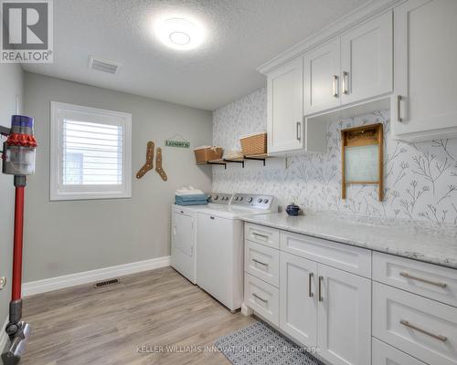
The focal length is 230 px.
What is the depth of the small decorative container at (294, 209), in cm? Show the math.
Edge pixels: (285, 210), (301, 210)
Actual size ~ 15.7 cm
Size in pixels = 301 - 285 = 16 px
Distance = focal length * actual size / size in pixels = 230 * 15.7 / 16 = 225.7 cm
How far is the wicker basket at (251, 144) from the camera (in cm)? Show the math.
Edge pixels: (240, 144), (267, 144)
Actual size ~ 28.6 cm
Size in pixels = 267 - 240 = 27 px
Distance = focal length * actual size / size in pixels = 230 * 28.6 / 27 = 243.6 cm
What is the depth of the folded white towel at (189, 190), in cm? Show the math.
Edge pixels: (175, 193), (203, 192)
Actual size ~ 39.9 cm
Size in pixels = sqrt((203 - 175)**2 + (193 - 192)**2) = 28 px
Distance = focal length * actual size / size in pixels = 230 * 39.9 / 28 = 327.8 cm
